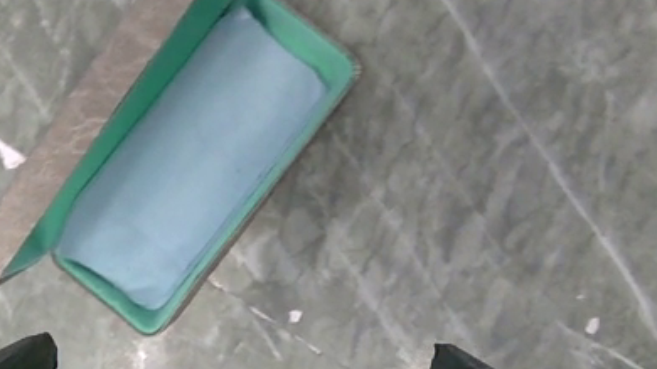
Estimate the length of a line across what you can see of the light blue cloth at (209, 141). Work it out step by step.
Actual size ≈ 13.8 cm
Edge pixels: (102, 276), (284, 48)
Apparent size = √((284 − 102)² + (276 − 48)²) = 292 px
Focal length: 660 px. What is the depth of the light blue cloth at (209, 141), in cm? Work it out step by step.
Distance = focal length × actual size ÷ apparent size = 660 × 13.8 ÷ 292 = 31.2 cm
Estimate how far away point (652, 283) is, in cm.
30.9
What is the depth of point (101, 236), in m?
0.315
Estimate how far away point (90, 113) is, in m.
0.236
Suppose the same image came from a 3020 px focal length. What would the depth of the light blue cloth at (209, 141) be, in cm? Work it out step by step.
Distance = focal length × actual size ÷ apparent size = 3020 × 13.8 ÷ 292 = 142.7 cm
